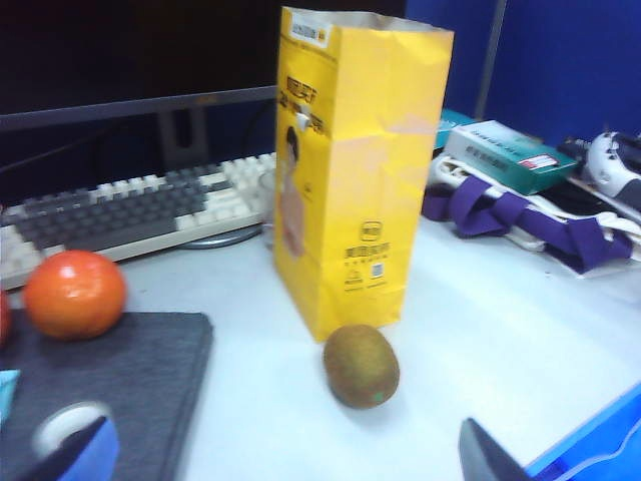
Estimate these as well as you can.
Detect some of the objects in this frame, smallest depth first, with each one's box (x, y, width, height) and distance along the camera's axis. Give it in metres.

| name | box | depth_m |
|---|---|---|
| yellow paper bag | [273, 7, 180, 334] | 0.332 |
| teal box | [0, 370, 20, 55] | 0.340 |
| brown kiwi fruit | [324, 325, 76, 84] | 0.358 |
| red tomato | [23, 251, 103, 89] | 0.372 |
| dark gray mouse pad | [0, 311, 212, 170] | 0.379 |
| red tomato | [0, 291, 11, 57] | 0.381 |
| computer monitor | [0, 0, 406, 131] | 0.447 |
| purple lanyard | [423, 175, 209, 99] | 0.549 |
| computer keyboard | [0, 153, 275, 136] | 0.557 |
| teal box | [445, 120, 132, 75] | 0.601 |
| white game controller | [582, 132, 59, 78] | 0.624 |
| teal box | [434, 108, 42, 41] | 0.840 |

